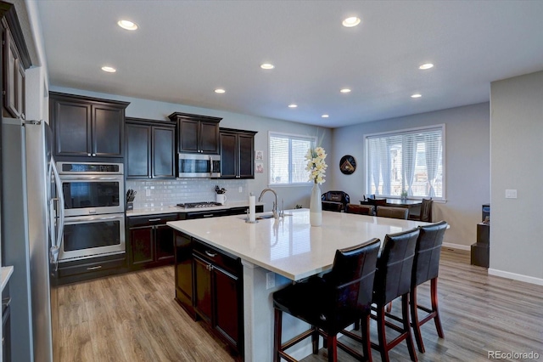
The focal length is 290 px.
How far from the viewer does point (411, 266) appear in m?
2.22

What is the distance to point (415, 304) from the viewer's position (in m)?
2.34

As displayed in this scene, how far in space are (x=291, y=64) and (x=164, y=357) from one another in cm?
310

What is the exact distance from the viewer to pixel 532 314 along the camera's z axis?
2893 millimetres

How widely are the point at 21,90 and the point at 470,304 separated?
4.57 m

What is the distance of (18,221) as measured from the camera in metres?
1.51

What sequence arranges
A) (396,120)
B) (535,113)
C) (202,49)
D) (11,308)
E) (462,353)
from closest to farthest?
(11,308)
(462,353)
(202,49)
(535,113)
(396,120)

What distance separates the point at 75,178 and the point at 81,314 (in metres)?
1.71

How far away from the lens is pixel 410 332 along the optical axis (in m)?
2.24

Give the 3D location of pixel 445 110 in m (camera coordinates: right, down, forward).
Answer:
(3.39, -1.38, 5.62)

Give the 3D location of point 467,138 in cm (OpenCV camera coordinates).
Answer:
(365, -80, 534)

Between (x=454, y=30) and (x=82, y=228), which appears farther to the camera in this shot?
(x=82, y=228)

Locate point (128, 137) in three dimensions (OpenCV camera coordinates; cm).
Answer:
(-215, -66, 433)

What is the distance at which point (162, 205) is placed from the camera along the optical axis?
5.02 meters

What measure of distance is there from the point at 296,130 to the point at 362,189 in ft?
7.11

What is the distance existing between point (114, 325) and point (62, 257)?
1.56m

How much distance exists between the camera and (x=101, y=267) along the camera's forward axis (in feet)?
12.9

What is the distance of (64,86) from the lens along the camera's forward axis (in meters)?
4.07

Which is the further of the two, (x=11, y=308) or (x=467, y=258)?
(x=467, y=258)

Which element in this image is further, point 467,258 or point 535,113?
point 467,258

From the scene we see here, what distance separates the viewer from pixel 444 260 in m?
4.74

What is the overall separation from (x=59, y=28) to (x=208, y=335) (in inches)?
116

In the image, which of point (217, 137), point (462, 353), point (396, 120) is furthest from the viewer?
point (396, 120)
